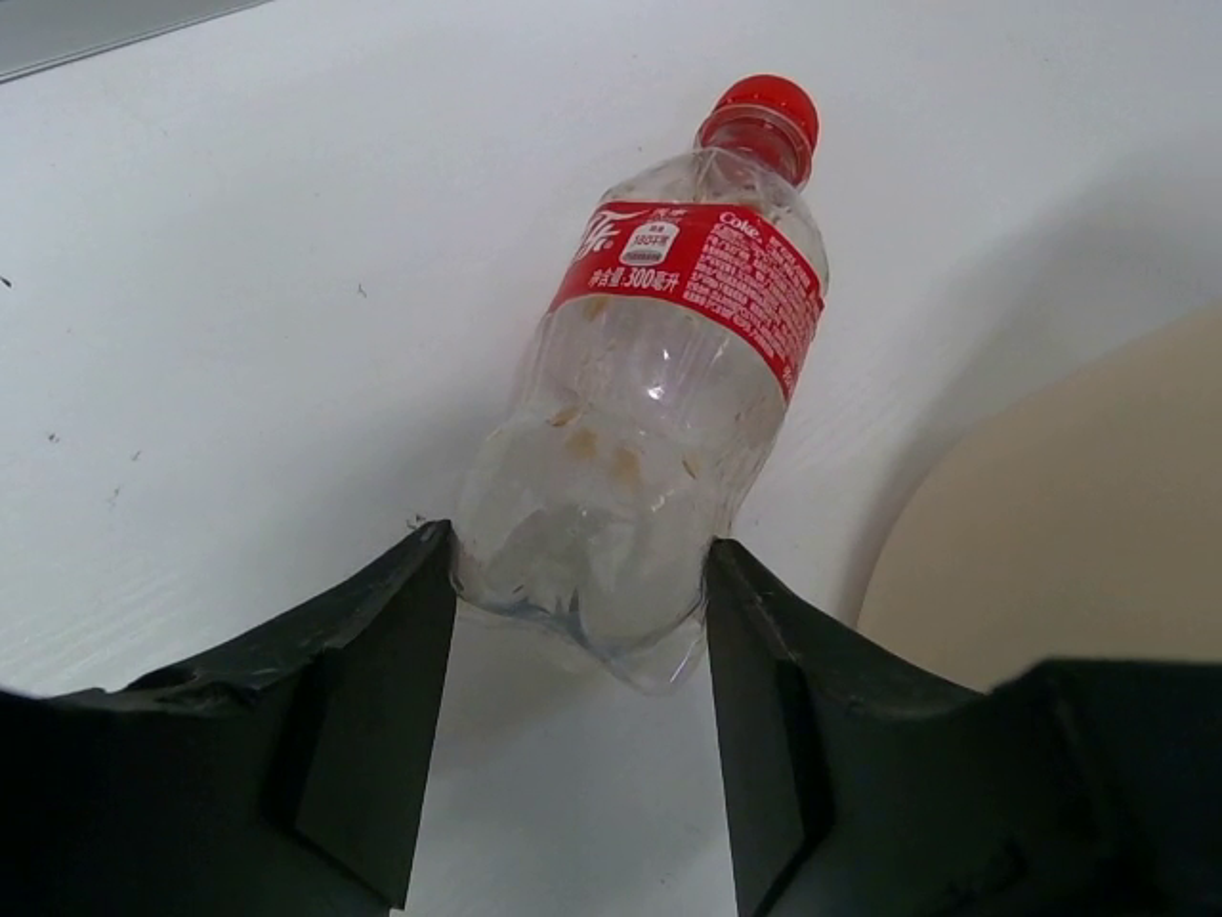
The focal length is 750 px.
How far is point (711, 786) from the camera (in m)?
0.183
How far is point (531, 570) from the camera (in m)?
0.133
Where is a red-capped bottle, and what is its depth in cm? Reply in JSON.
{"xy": [631, 449], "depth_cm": 13.6}
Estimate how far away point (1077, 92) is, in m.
0.291
